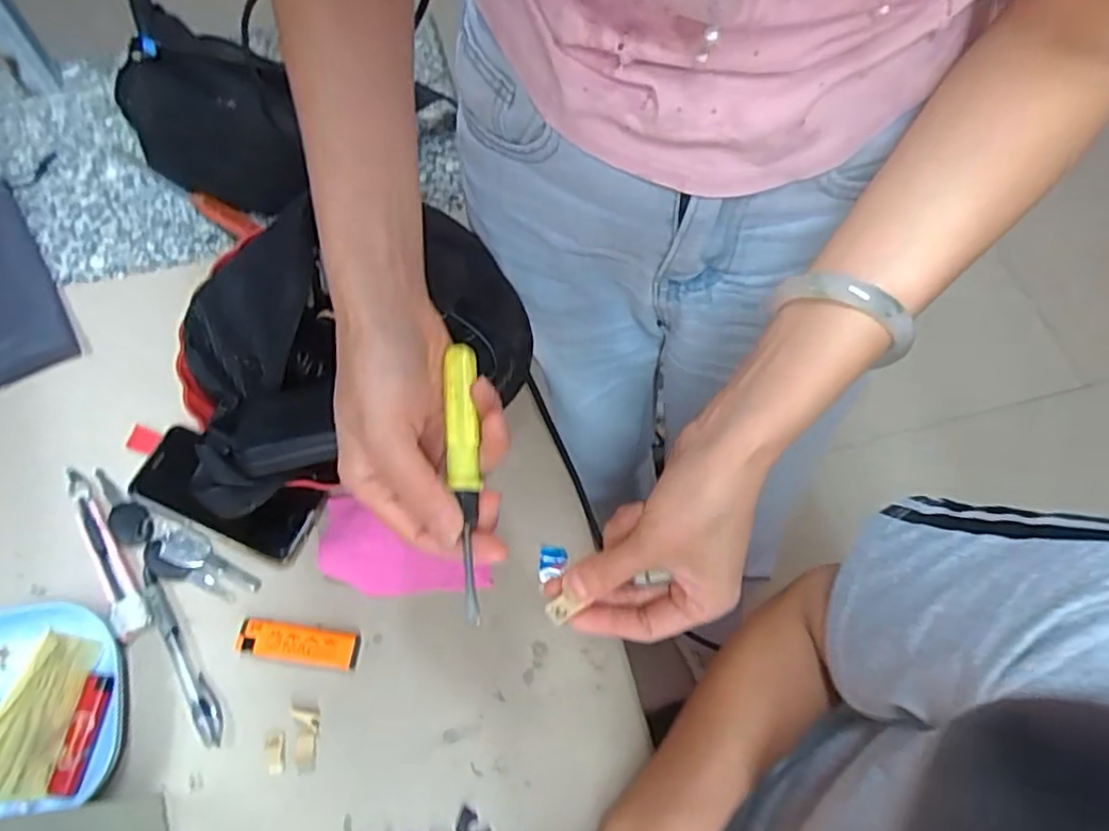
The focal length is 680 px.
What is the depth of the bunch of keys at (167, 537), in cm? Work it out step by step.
Opposite edges: (95, 479), (260, 588)
Real size across the line of sight: about 14.4 cm
Apparent size = sqrt((260 - 95)^2 + (588 - 479)^2) = 198 px
Distance from the camera = focal length * real size / apparent size = 680 * 14.4 / 198 = 49.5 cm
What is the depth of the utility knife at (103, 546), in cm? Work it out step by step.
Opposite edges: (72, 468), (131, 642)
Real size across the line of sight: about 13.1 cm
Apparent size = sqrt((131 - 72)^2 + (642 - 468)^2) = 184 px
Distance from the camera = focal length * real size / apparent size = 680 * 13.1 / 184 = 48.4 cm
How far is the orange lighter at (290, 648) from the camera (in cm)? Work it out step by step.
Opposite edges: (237, 635), (358, 653)
Real size across the line of sight: about 8.4 cm
Apparent size = sqrt((358 - 237)^2 + (653 - 635)^2) = 122 px
Distance from the camera = focal length * real size / apparent size = 680 * 8.4 / 122 = 46.8 cm
